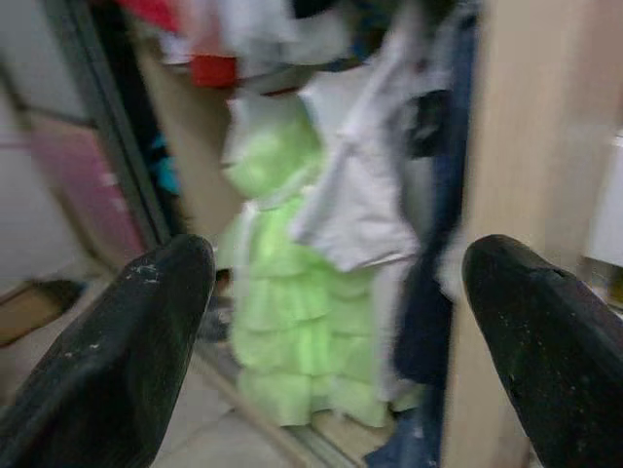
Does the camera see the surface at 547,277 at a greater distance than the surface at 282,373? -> No.
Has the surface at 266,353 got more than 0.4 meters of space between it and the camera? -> Yes.
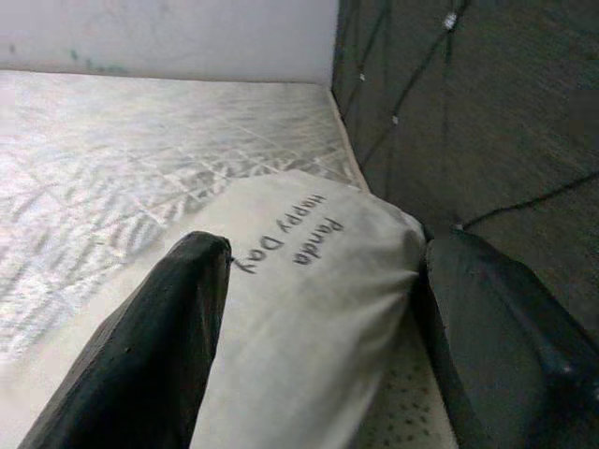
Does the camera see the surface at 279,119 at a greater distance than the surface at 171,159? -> Yes.
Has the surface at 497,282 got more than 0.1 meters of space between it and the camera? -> No.
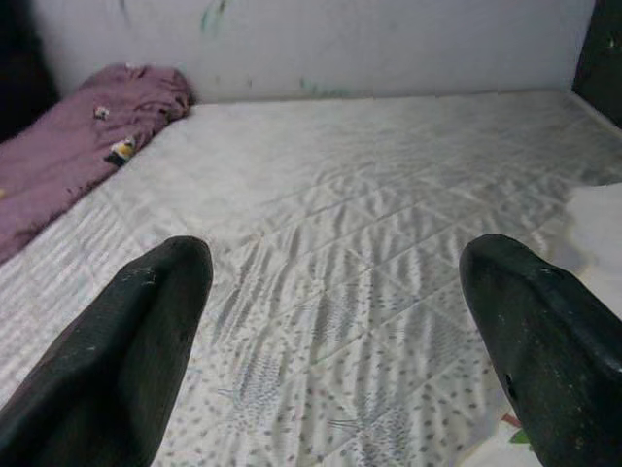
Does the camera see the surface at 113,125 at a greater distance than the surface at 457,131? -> Yes.
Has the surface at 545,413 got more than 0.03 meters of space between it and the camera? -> Yes.
